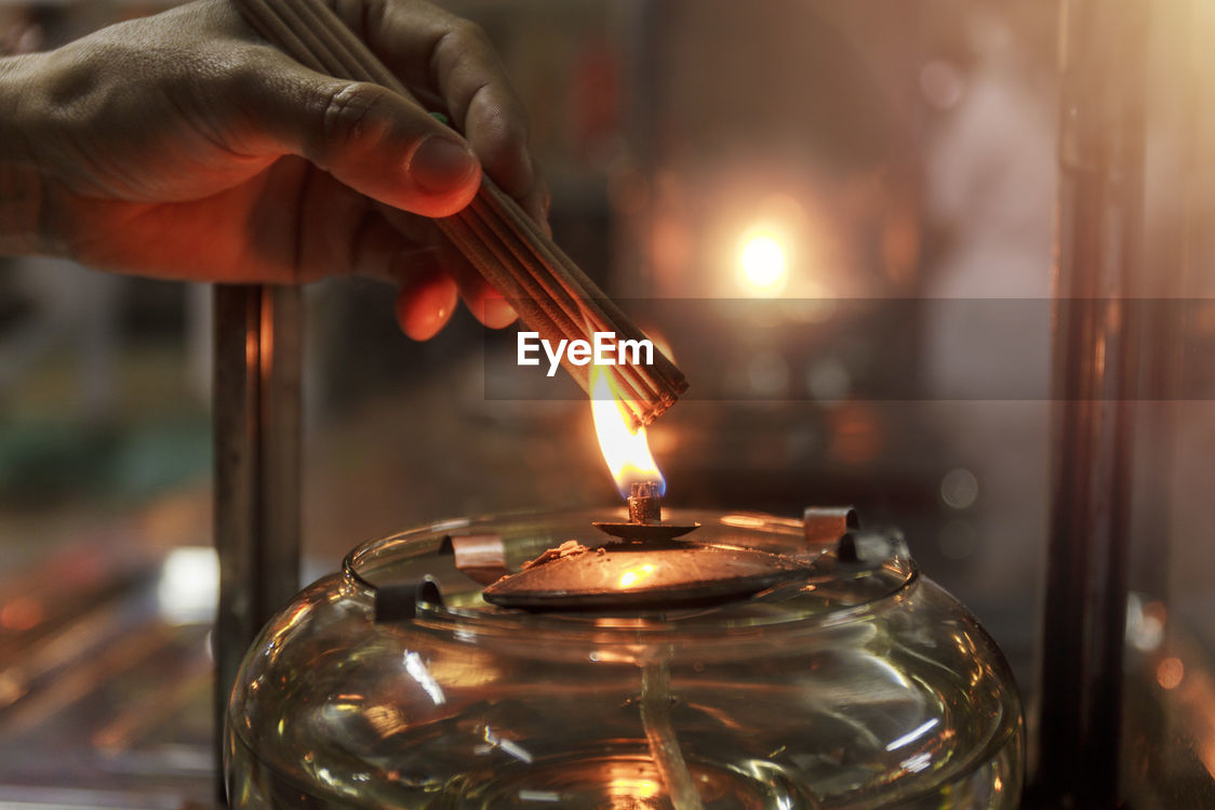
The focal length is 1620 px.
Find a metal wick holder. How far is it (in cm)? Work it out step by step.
Position in the image: (645, 517)
Endpoints: (592, 522), (699, 525)
Apparent span = sqrt((699 - 592)^2 + (525 - 522)^2) = 107 px
Real span ≈ 2.8 cm
Depth = focal length * real span / apparent span = 1620 * 2.8 / 107 = 42.4 cm
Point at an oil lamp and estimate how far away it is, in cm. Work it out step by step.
Position in the image: (630, 667)
Endpoints: (242, 667), (1006, 667)
Apparent span = 1006 - 242 = 764 px
Real span ≈ 17.8 cm
Depth = focal length * real span / apparent span = 1620 * 17.8 / 764 = 37.7 cm
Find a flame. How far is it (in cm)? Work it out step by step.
Position in the image: (621, 436)
Endpoints: (591, 367), (661, 492)
Apparent span = sqrt((661 - 591)^2 + (492 - 367)^2) = 143 px
Real span ≈ 3.9 cm
Depth = focal length * real span / apparent span = 1620 * 3.9 / 143 = 44.2 cm
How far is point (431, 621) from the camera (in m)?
0.375
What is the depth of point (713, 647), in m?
0.362
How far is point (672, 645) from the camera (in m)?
0.361
